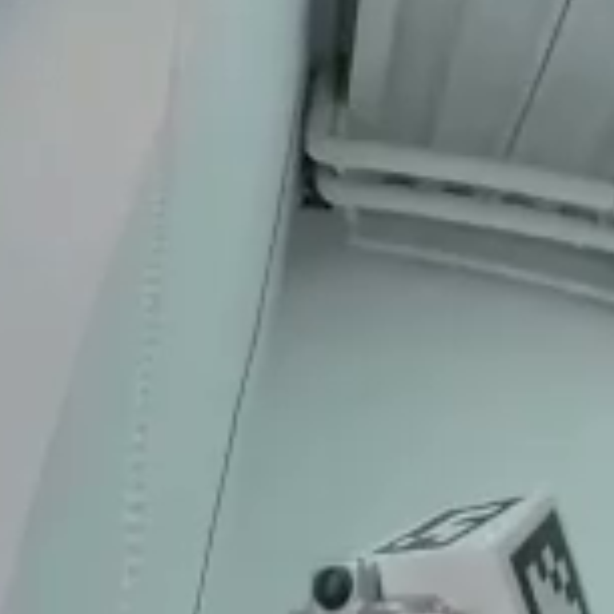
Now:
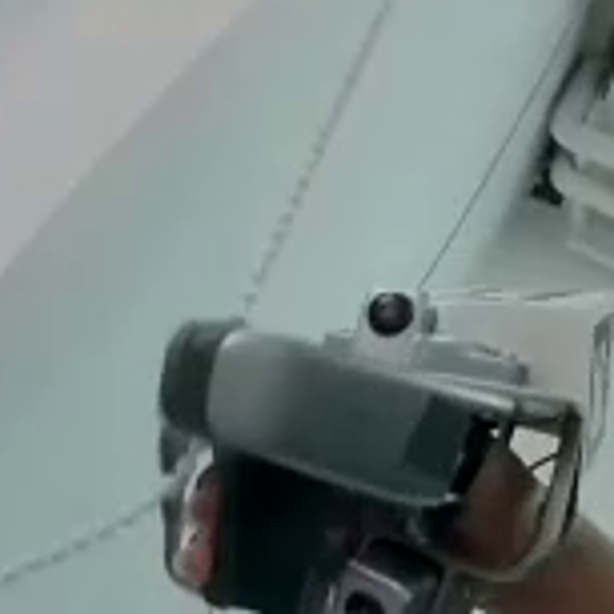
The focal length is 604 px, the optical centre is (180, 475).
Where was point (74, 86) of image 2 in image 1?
out of view
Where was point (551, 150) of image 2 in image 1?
[310, 165]
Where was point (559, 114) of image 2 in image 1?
[310, 133]
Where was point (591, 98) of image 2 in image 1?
[334, 109]
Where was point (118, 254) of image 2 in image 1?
[46, 604]
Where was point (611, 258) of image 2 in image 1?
[389, 243]
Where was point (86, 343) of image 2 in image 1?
out of view
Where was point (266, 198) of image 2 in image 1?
[131, 444]
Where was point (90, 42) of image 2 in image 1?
out of view
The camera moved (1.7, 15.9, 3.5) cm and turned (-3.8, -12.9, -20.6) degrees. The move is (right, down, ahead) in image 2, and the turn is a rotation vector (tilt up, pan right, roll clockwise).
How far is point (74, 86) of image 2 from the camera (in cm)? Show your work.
In image 1: out of view, so can't triangulate
Depth ≈ 30.3 cm
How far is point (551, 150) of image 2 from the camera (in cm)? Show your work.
In image 1: (310, 165)
Lens distortion: too large to triangulate
Depth ≈ 165.3 cm
